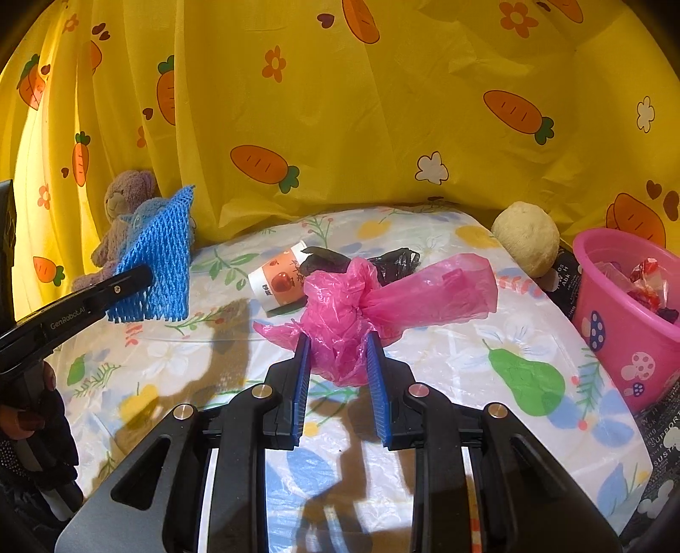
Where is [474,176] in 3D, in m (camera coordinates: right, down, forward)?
(0.255, -0.189, 0.426)

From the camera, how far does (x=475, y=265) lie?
87mm

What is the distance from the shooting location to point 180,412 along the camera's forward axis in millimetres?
62

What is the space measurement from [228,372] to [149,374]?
0.394ft

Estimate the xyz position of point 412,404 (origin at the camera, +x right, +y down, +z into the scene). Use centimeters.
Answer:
(2.2, 3.9, 7.1)

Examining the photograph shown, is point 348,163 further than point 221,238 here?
No

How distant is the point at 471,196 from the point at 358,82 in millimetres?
294

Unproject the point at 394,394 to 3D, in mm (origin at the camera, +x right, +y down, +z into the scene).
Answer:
(18, 37, 76)

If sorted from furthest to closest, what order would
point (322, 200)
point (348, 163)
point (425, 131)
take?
point (322, 200) > point (348, 163) > point (425, 131)

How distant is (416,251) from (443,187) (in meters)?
0.160

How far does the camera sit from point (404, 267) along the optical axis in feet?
1.089

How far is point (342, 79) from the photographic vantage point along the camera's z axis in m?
0.338

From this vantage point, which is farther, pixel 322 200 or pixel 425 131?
pixel 322 200

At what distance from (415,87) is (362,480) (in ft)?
1.697

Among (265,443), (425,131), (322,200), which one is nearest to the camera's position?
(265,443)

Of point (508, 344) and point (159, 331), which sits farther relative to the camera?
point (159, 331)

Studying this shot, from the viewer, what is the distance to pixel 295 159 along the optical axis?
0.503 metres

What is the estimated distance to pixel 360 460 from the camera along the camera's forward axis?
149 mm

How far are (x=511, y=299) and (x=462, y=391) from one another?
139 millimetres

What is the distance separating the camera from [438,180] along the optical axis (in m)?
0.419

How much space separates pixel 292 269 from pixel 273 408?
234 millimetres

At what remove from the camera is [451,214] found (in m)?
0.449

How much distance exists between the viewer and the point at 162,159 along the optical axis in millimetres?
471
